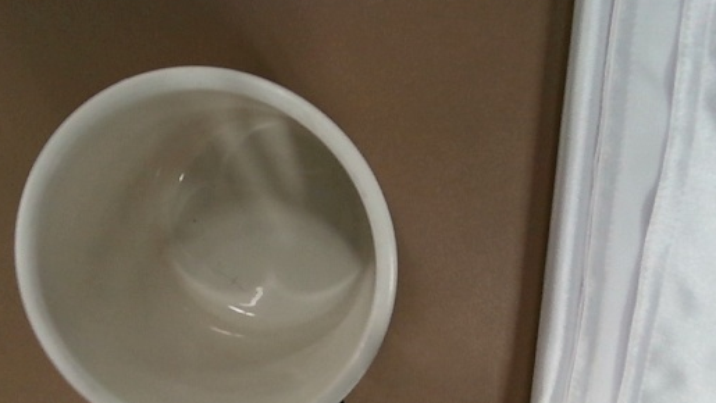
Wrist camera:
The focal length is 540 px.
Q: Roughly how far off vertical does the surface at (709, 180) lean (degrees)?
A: 86
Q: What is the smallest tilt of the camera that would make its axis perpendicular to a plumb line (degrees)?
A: 85
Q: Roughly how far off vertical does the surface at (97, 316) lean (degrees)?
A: 5
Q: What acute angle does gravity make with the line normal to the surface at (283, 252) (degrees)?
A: 1
